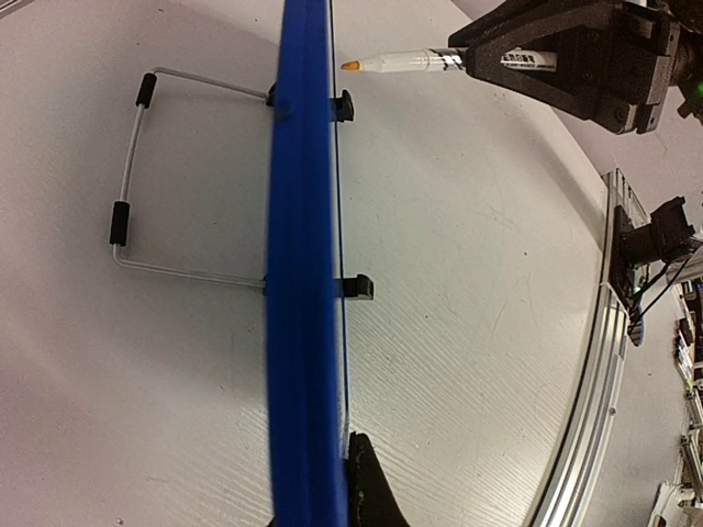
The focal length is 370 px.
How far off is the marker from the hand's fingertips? 14.0 centimeters
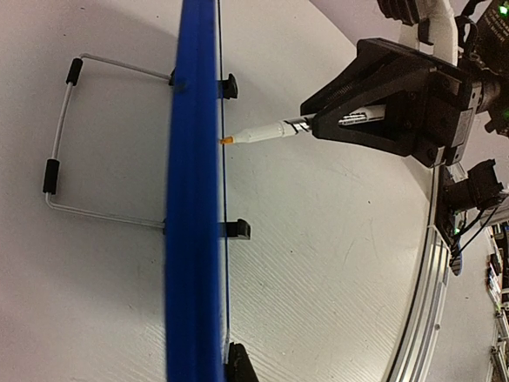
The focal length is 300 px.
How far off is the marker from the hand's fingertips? 16.5 centimeters
